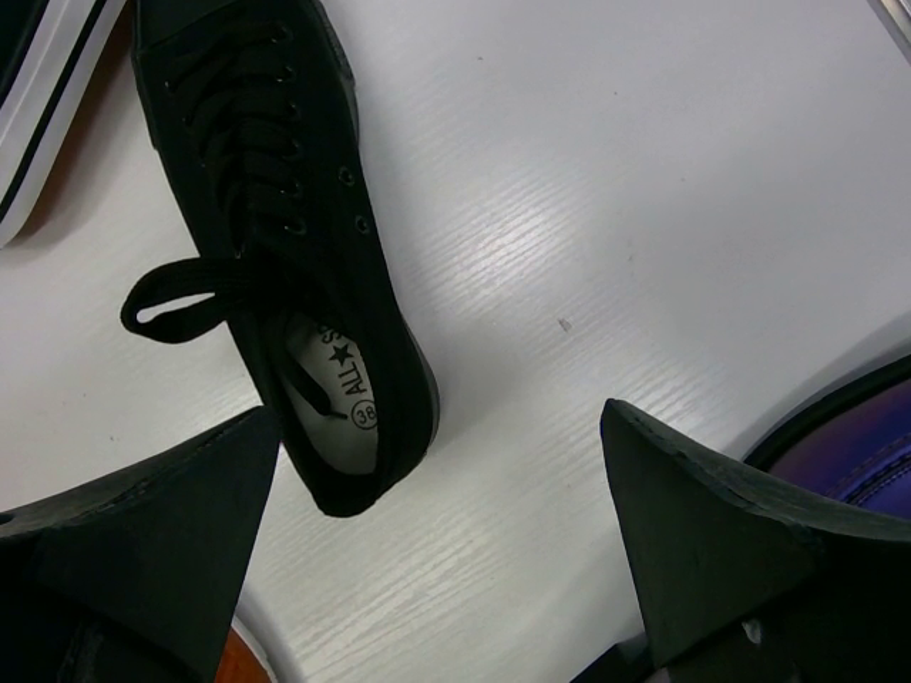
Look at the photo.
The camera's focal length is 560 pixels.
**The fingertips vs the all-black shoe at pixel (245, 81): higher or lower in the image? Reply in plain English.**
The fingertips are lower in the image.

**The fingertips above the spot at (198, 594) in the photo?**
Yes.

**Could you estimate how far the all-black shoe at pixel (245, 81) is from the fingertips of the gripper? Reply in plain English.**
My estimate: 0.155 m.

